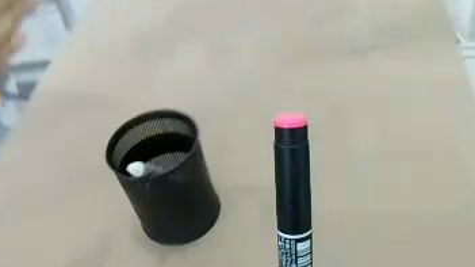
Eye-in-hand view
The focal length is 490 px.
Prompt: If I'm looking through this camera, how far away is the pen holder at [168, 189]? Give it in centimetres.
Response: 39.1 centimetres

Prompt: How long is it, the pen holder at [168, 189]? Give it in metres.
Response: 0.123 metres

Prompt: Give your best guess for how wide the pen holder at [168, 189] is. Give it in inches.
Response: 2.8 inches

